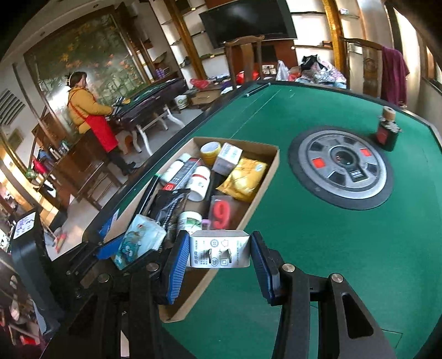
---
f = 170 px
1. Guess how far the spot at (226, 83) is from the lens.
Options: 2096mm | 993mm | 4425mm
2096mm
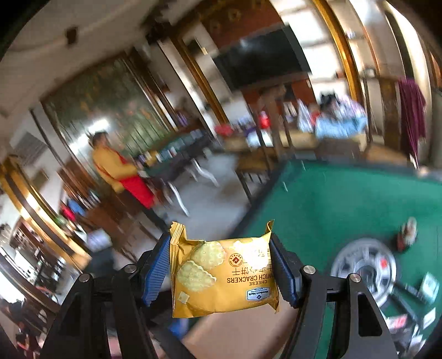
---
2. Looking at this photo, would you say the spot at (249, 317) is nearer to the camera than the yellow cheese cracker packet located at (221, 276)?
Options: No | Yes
No
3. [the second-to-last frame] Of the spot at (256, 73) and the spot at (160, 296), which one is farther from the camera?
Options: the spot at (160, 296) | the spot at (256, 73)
the spot at (256, 73)
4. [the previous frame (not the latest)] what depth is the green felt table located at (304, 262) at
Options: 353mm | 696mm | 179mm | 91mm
179mm
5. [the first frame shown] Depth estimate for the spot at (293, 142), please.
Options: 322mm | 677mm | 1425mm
322mm
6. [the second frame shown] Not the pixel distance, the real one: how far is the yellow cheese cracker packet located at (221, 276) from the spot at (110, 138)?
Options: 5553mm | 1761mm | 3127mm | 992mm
3127mm
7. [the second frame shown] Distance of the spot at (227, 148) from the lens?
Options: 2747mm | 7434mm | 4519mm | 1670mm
2747mm
